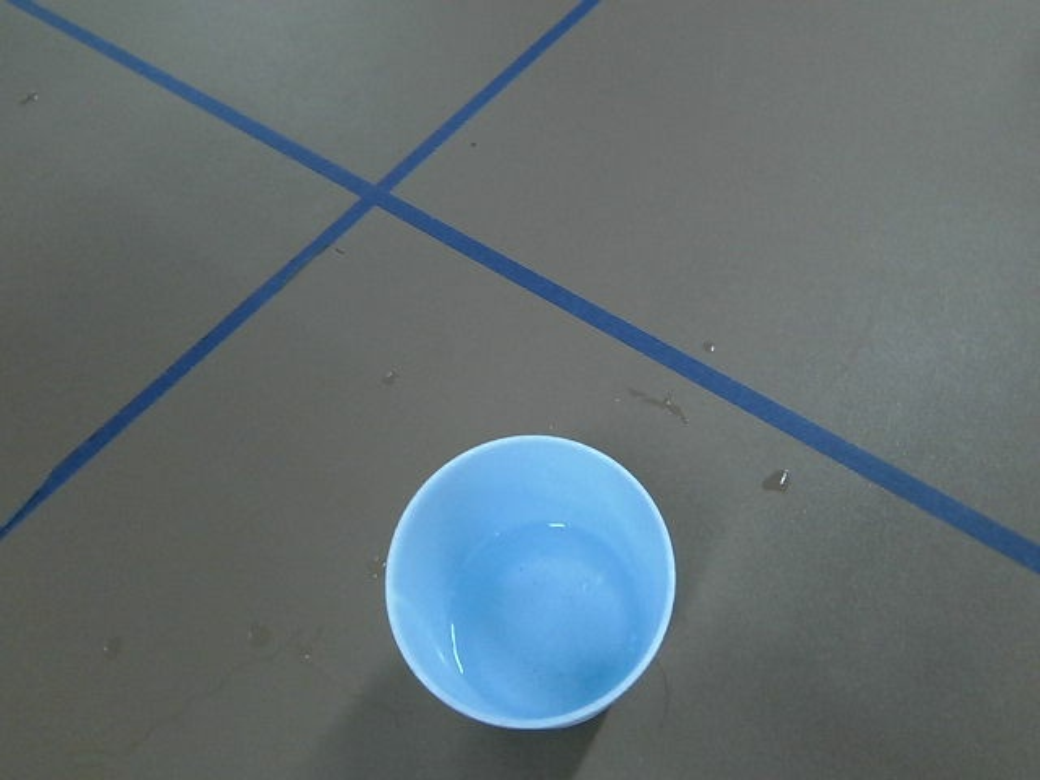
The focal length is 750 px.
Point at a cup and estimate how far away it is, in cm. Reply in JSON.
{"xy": [532, 561], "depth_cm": 27.1}
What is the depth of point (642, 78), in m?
0.414
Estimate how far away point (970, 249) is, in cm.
33.1
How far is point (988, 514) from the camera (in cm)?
27.1
